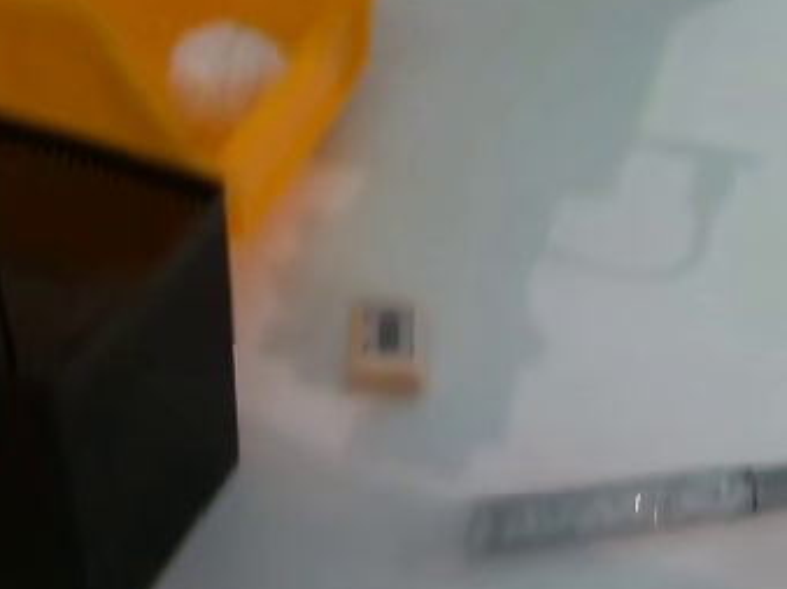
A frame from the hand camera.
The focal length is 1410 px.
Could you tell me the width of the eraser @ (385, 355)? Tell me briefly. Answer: 0.022 meters wide.
